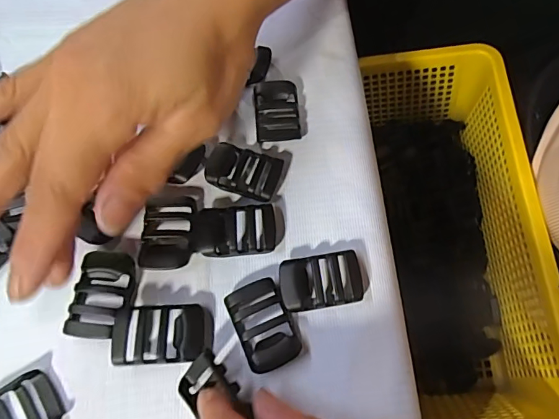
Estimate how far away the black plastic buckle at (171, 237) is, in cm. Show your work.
Endpoints: (166, 195), (166, 270)
True size ~ 3.7 cm
Size in pixels = 270 - 195 = 75 px
Focal length ~ 440 px
Depth = focal length * true size / size in pixels = 440 * 3.7 / 75 = 21.7 cm
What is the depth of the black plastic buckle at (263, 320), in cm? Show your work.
Endpoints: (247, 283), (281, 368)
True size ~ 4.2 cm
Size in pixels = sqrt((281 - 247)**2 + (368 - 283)**2) = 92 px
Depth = focal length * true size / size in pixels = 440 * 4.2 / 92 = 20.1 cm
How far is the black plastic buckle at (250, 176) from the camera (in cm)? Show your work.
Endpoints: (204, 164), (283, 183)
True size ~ 4.3 cm
Size in pixels = sqrt((283 - 204)**2 + (183 - 164)**2) = 81 px
Depth = focal length * true size / size in pixels = 440 * 4.3 / 81 = 23.4 cm
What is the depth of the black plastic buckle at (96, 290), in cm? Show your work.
Endpoints: (117, 251), (92, 339)
True size ~ 4.3 cm
Size in pixels = sqrt((117 - 92)**2 + (339 - 251)**2) = 91 px
Depth = focal length * true size / size in pixels = 440 * 4.3 / 91 = 20.8 cm
